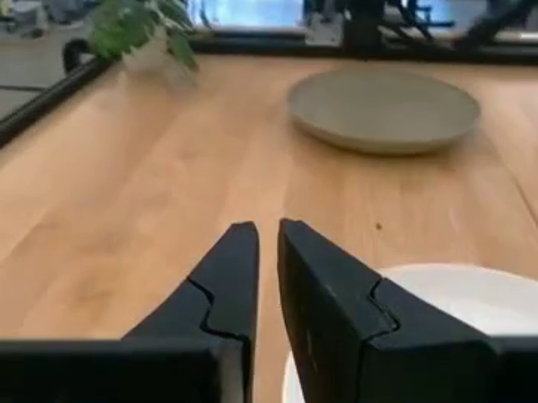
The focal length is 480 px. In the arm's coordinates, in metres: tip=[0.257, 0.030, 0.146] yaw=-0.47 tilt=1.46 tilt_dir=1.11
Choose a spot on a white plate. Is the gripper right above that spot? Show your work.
White plate: pixel (512, 305)
Where the gripper would land: below the image
Gap right in the image ≈ 0.152 m
Gap up in the image ≈ 0.113 m
Image right, in the arm's axes = (cos(yaw), sin(yaw)) = (cos(-0.47), sin(-0.47)) = (0.892, -0.453)
Image up, in the arm's axes = (-sin(yaw), cos(yaw)) = (0.453, 0.892)
Move = gap right × image right + gap up × image up = 0.152 × (0.892, -0.453) + 0.113 × (0.453, 0.892) = (0.187, 0.032) m
Target = tip + move = (0.257, 0.030) + (0.187, 0.032) = (0.444, 0.062) m
Distance to move = √(0.187² + 0.032²) = 0.190 m
Lined up (within 0.02 m)? 0.190 ≥ 0.02, so no
